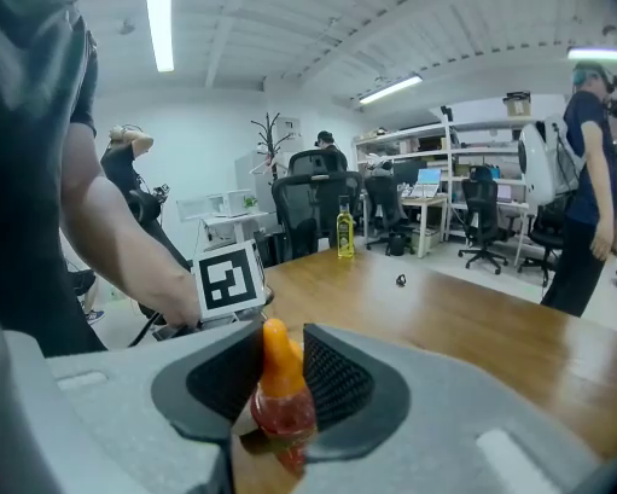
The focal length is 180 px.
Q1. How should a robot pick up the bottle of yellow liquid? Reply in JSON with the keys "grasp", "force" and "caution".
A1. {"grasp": "around the body, from the side", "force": "firm but gentle", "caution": "keep it upright so it doesn't tip or spill"}

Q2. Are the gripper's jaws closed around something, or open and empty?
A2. Closed around something

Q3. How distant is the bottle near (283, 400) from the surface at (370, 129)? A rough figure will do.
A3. 4.8 meters

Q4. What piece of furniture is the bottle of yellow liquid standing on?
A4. A wooden table

